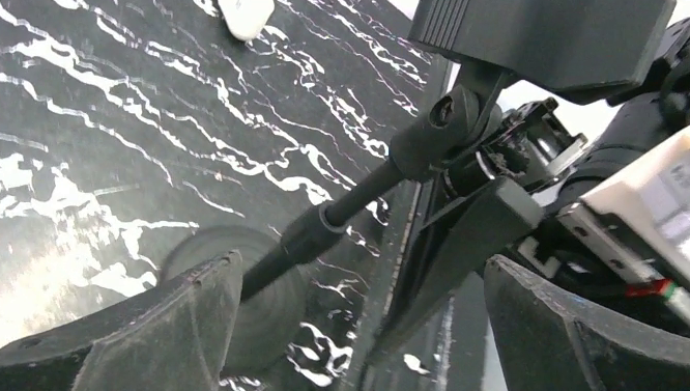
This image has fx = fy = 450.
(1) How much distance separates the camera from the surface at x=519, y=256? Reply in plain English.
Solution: Seen from the camera, the surface at x=519, y=256 lies at a depth of 208 mm.
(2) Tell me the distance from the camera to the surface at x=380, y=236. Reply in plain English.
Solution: From where the picture was taken, the surface at x=380, y=236 is about 444 mm away.
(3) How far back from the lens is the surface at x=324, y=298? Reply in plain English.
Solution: The z-distance from the camera to the surface at x=324, y=298 is 379 mm.
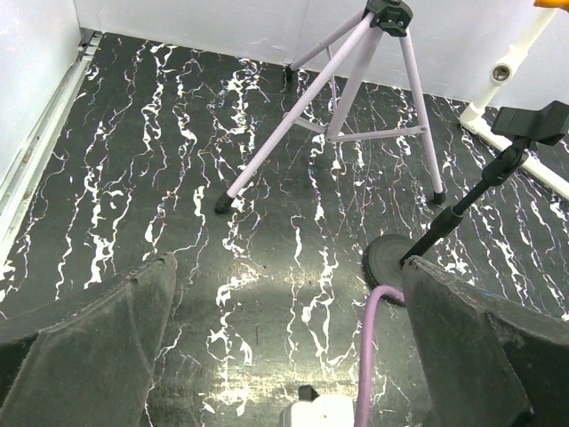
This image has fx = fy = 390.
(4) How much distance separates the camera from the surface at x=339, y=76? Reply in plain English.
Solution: Seen from the camera, the surface at x=339, y=76 lies at a depth of 798 mm.
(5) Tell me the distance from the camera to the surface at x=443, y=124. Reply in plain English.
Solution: From where the picture was taken, the surface at x=443, y=124 is about 788 mm away.
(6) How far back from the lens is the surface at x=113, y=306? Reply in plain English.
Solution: The z-distance from the camera to the surface at x=113, y=306 is 99 mm.
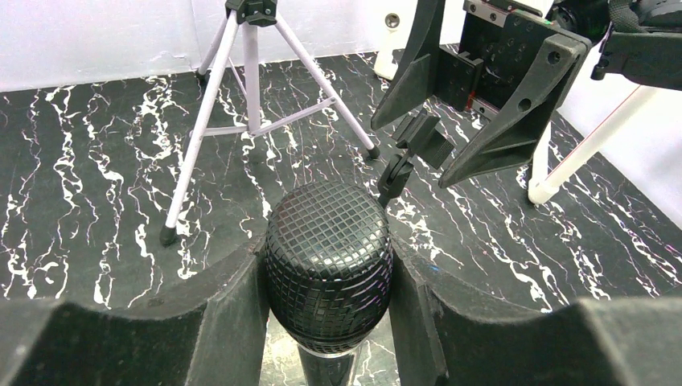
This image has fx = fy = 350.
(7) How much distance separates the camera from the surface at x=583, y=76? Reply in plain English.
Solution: Seen from the camera, the surface at x=583, y=76 lies at a depth of 773 mm.
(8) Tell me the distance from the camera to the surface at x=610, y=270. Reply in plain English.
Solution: From where the picture was taken, the surface at x=610, y=270 is about 571 mm away.
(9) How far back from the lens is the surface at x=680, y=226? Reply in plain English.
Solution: The z-distance from the camera to the surface at x=680, y=226 is 656 mm.
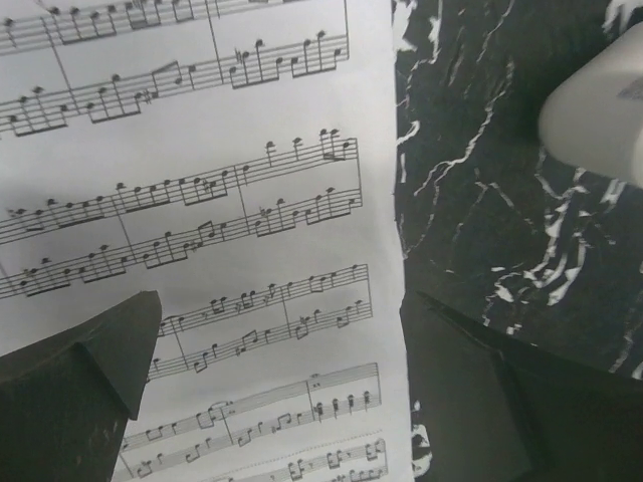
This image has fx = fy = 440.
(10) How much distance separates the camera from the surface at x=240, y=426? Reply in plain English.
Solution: Seen from the camera, the surface at x=240, y=426 lies at a depth of 196 mm.
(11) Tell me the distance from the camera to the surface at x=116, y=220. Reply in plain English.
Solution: From where the picture was taken, the surface at x=116, y=220 is about 139 mm away.
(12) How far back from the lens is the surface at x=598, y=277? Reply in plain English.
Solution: The z-distance from the camera to the surface at x=598, y=277 is 232 mm.
